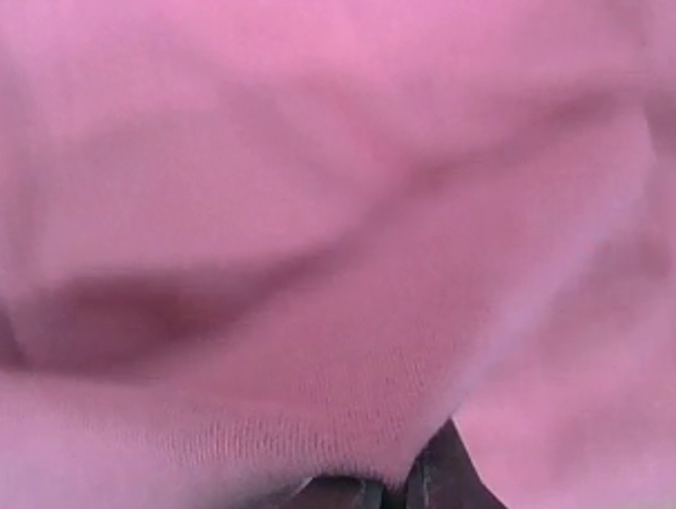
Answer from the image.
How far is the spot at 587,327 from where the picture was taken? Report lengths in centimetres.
~23 cm
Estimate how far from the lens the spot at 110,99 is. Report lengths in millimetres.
~213 mm
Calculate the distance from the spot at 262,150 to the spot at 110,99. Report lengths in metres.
~0.04 m
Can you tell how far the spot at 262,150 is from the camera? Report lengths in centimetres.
~22 cm
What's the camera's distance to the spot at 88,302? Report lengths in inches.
~9 in
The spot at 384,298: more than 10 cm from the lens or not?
yes
